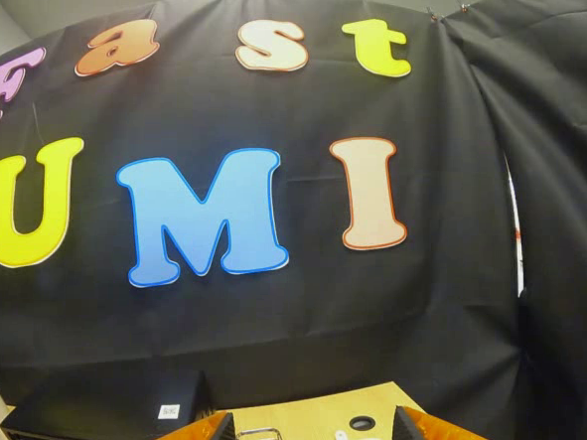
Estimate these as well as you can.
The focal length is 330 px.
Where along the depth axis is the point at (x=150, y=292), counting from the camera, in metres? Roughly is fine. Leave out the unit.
0.60
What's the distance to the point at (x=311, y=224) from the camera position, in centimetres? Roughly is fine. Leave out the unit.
71
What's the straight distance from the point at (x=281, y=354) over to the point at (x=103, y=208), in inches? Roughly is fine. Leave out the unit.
21
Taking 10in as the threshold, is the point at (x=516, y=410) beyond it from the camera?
yes
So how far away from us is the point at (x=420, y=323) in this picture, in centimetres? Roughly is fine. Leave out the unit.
71
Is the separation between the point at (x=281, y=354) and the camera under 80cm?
yes
